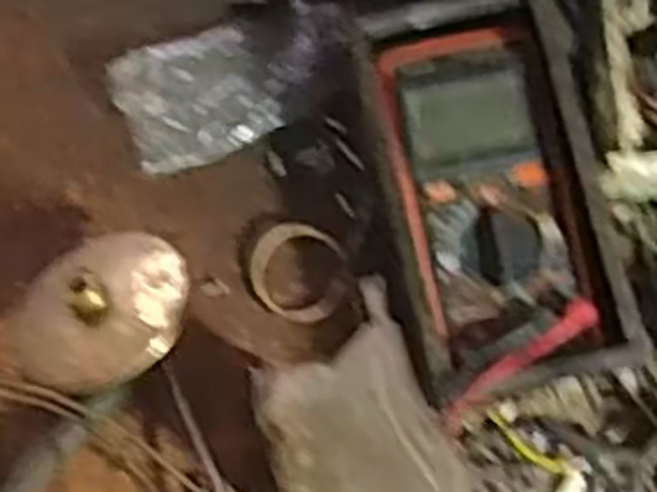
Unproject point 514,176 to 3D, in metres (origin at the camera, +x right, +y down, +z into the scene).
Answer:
(0.093, -0.035, 0.614)

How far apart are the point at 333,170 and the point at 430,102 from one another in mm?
65

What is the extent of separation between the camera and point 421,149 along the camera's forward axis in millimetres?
609

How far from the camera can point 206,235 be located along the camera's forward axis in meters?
0.610

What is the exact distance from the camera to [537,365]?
0.592 m

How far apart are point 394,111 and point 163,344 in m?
0.178

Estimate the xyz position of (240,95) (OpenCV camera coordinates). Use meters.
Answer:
(-0.050, -0.083, 0.629)

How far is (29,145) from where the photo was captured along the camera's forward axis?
59.2 cm

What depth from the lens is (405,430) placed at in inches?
18.92

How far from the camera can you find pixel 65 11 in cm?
61.4

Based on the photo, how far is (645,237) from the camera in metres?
0.673

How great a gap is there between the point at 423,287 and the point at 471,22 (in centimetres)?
14.1

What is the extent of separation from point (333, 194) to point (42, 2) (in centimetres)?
19.4

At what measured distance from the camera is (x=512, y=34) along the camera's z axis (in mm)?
618

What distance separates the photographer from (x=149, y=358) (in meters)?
0.522

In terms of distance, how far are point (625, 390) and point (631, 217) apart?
9.6 centimetres

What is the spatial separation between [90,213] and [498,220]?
8.38 inches

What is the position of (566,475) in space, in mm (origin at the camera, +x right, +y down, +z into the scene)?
(125, 125, 635)
